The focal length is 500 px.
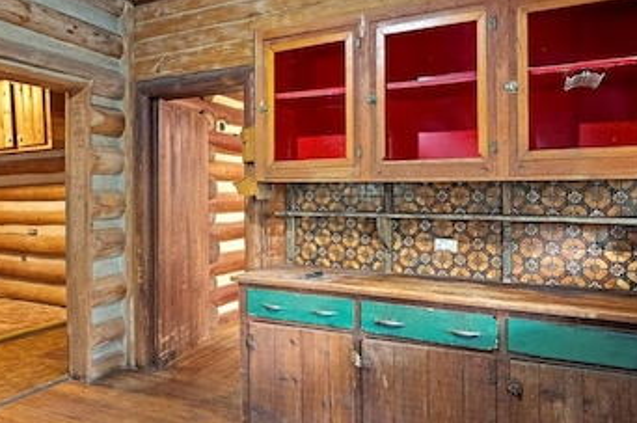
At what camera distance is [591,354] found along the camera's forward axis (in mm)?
2068

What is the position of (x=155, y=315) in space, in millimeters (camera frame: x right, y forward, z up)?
(-1312, 3893, -823)

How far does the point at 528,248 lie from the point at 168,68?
2.77 metres

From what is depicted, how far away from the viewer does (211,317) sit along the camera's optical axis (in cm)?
470

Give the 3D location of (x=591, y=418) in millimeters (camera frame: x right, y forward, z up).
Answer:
(1072, 2076, -816)

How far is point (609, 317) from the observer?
2.00m

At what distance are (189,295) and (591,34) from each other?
347 cm

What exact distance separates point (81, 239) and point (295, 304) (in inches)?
74.8

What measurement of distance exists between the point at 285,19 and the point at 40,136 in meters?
3.45

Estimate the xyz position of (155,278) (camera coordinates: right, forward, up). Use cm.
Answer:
(-131, 388, -53)

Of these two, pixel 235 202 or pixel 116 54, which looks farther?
pixel 235 202

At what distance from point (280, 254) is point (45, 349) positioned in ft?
8.25

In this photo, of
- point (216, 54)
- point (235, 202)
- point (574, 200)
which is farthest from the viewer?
point (235, 202)

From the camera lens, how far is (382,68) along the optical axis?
99.4 inches

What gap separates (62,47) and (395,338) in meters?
2.89

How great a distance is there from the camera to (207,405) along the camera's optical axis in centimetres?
322

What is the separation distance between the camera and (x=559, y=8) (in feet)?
7.27

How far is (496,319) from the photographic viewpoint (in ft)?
7.26

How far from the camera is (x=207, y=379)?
367 centimetres

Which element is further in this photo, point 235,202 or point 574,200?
point 235,202

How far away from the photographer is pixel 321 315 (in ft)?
8.35

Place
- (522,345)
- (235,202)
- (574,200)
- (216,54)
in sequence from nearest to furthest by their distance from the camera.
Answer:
(522,345) → (574,200) → (216,54) → (235,202)

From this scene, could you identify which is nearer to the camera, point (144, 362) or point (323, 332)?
point (323, 332)
